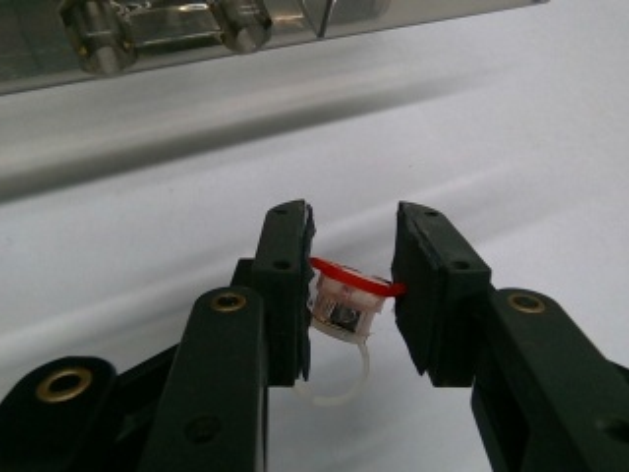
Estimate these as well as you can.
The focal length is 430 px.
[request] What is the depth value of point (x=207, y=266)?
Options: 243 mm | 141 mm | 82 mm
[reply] 141 mm
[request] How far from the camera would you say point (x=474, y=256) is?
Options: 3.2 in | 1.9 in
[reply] 3.2 in
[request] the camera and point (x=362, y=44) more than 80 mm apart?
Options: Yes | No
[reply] Yes
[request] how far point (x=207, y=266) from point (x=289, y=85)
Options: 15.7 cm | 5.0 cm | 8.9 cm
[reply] 8.9 cm
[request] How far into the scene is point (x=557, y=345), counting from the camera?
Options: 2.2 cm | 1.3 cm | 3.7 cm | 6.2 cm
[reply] 6.2 cm
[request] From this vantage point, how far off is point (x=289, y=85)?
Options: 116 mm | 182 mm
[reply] 182 mm
